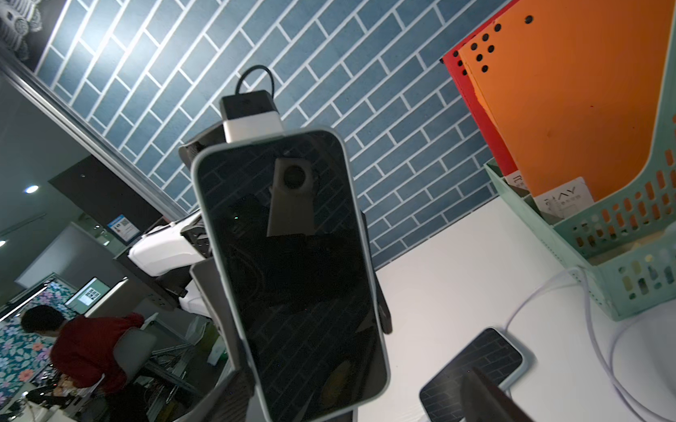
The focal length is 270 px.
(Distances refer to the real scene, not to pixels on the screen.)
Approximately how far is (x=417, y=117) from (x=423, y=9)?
179 millimetres

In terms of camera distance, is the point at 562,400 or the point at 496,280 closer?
the point at 562,400

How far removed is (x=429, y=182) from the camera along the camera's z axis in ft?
2.138

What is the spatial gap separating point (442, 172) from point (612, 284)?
1.281 ft

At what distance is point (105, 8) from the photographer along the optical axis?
565 millimetres

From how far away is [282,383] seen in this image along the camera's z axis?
12.7 cm

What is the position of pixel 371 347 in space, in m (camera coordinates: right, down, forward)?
(0.017, 0.064, 0.133)

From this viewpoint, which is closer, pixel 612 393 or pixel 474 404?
pixel 474 404

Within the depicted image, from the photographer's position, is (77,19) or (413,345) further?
(77,19)

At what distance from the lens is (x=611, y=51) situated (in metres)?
0.297

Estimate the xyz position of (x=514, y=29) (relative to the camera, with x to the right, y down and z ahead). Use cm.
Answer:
(21.2, -20.3, 33.0)

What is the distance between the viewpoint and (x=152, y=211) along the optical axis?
80.6 centimetres

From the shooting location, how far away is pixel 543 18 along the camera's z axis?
0.315 m

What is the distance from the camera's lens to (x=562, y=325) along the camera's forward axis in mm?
339

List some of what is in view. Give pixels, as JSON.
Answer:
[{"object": "pale-cased phone", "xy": [291, 274]}]

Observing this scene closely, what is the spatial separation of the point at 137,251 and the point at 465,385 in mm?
466

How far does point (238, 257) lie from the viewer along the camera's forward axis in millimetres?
123

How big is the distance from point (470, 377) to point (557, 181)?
1.279ft
